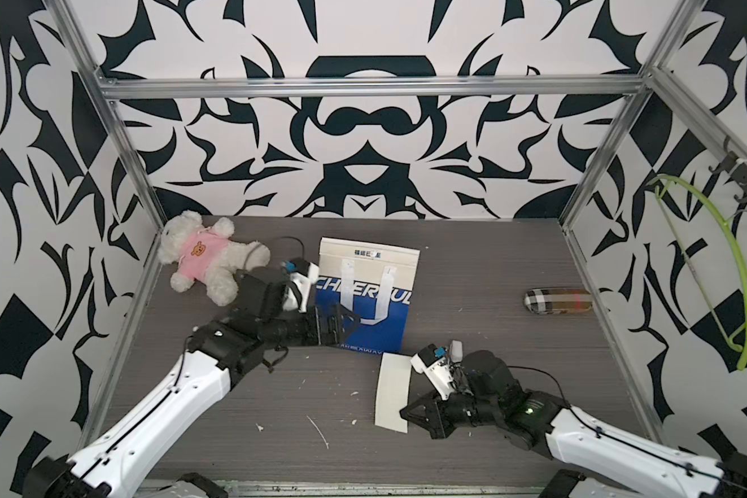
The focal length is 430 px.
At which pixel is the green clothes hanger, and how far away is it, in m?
(732, 340), 0.711 m
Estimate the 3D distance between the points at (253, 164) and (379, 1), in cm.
49.3
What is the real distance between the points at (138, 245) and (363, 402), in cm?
71.0
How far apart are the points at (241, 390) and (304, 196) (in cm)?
55.5
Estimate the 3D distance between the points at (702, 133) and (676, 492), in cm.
64.5
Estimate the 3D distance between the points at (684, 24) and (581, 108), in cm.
22.8
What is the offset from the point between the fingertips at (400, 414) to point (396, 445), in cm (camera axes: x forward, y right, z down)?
5.6, -0.1, 8.2
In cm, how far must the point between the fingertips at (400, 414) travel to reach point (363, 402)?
13.3
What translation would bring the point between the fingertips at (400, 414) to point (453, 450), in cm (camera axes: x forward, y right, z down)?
4.8, 10.9, 8.8
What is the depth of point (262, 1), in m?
0.824
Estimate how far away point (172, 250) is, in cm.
106.7
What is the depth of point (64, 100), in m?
0.880
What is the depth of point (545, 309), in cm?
101.5
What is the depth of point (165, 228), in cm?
107.6
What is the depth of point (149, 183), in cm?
115.2
